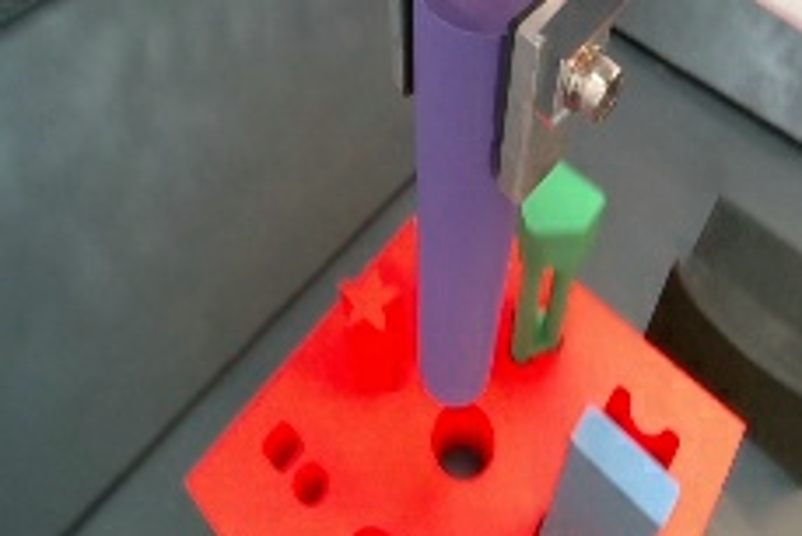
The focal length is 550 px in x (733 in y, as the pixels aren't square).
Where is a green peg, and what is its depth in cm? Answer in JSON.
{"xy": [562, 218], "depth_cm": 26.4}
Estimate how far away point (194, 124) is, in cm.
38.1
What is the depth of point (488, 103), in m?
0.141
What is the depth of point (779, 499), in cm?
34.7
